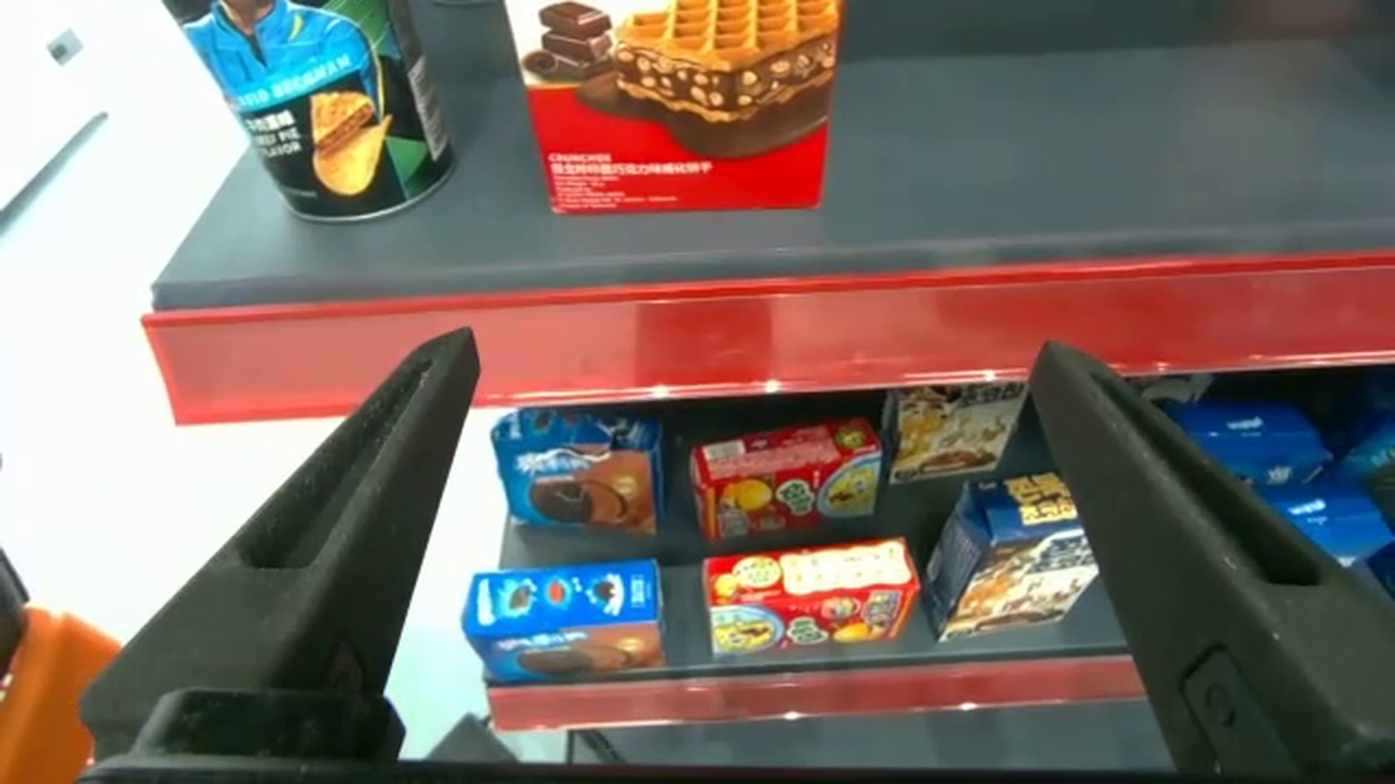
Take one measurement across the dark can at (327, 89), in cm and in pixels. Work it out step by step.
Real span ≈ 5.7 cm
Endpoints: (241, 118), (424, 59)
Apparent span = √((424 - 241)² + (118 - 59)²) = 192 px
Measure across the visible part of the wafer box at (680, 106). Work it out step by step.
Real span ≈ 9.0 cm
Endpoints: (530, 106), (829, 106)
Apparent span = 829 - 530 = 299 px
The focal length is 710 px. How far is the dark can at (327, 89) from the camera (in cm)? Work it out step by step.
Depth = focal length × real span / apparent span = 710 × 5.7 / 192 = 21.1 cm
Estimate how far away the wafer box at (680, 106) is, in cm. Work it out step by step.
Depth = focal length × real span / apparent span = 710 × 9.0 / 299 = 21.4 cm
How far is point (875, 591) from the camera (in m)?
0.458
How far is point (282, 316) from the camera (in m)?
0.219
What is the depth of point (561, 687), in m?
0.492
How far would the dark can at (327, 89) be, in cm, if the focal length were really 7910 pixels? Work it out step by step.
Depth = focal length × real span / apparent span = 7910 × 5.7 / 192 = 234.8 cm
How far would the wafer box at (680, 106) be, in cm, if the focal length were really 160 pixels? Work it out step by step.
Depth = focal length × real span / apparent span = 160 × 9.0 / 299 = 4.8 cm
